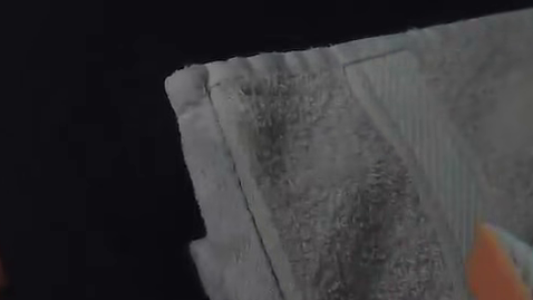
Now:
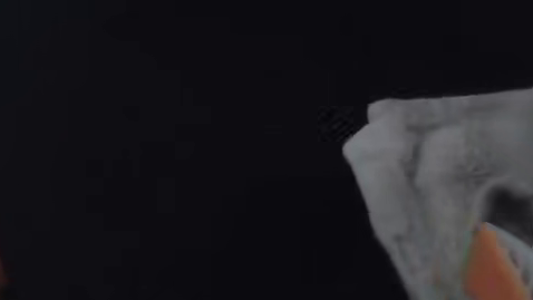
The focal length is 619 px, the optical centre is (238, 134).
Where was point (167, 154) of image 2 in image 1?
[50, 96]
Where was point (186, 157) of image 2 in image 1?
[71, 99]
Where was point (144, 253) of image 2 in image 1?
[22, 214]
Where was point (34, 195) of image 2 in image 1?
out of view
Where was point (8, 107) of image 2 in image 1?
out of view
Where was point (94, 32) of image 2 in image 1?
out of view
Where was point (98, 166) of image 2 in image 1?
out of view
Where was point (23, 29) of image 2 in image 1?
out of view
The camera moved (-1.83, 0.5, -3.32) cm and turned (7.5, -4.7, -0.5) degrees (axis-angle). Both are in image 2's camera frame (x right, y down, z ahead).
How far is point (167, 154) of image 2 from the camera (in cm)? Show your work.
Match in image 1: (50, 96)
Lens distortion: too large to triangulate
Depth ≈ 22.3 cm
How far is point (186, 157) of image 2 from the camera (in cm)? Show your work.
Match in image 1: (71, 99)
Lens distortion: too large to triangulate
Depth ≈ 22.4 cm
